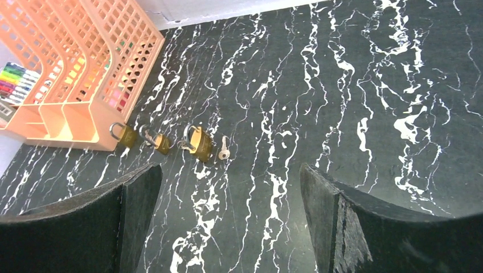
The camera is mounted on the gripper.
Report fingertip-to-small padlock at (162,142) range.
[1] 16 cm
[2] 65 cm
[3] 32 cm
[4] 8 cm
3
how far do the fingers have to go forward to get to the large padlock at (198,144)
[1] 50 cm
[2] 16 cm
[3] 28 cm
2
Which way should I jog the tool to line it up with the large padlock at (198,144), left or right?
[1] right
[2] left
2
